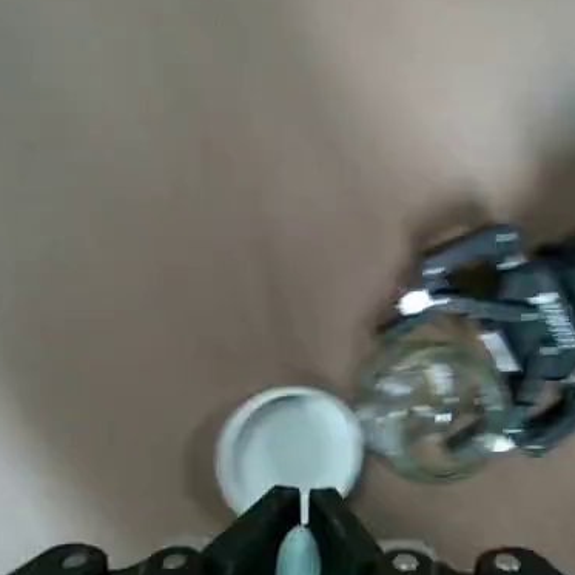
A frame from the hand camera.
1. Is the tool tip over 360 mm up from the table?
nope
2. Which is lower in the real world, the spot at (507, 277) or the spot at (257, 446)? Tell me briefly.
Of the spot at (507, 277) and the spot at (257, 446), the spot at (257, 446) is lower.
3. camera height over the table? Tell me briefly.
The camera is 343 mm above the table.
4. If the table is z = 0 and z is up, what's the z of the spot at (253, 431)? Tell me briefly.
The spot at (253, 431) is 15 mm above the table.
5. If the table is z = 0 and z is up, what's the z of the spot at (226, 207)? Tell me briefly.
The spot at (226, 207) is 0 mm above the table.
